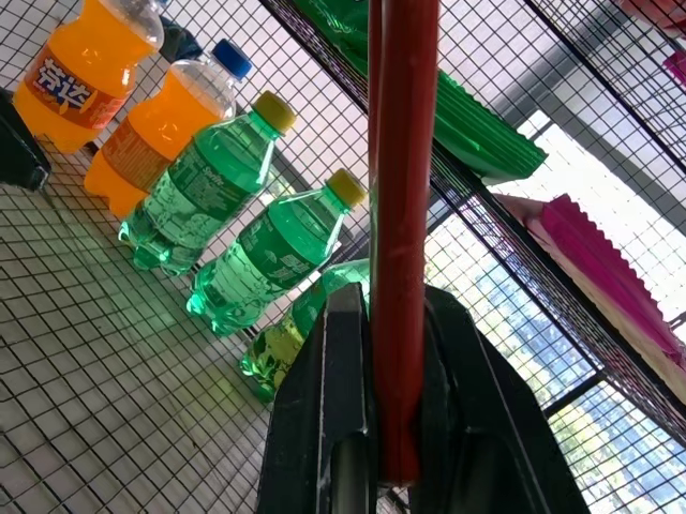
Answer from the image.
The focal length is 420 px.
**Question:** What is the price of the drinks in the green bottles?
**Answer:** The price of the drinks cannot be determined from this photo.

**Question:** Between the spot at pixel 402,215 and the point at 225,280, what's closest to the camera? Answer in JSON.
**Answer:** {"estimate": "spot at pixel 402,215"}

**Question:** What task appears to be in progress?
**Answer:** Handling a held item at a wire shelf.

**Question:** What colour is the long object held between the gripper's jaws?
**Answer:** It is red.

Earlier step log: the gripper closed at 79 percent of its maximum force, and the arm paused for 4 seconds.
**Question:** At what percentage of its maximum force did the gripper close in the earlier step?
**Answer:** The gripper closed at 79 percent of its maximum force.

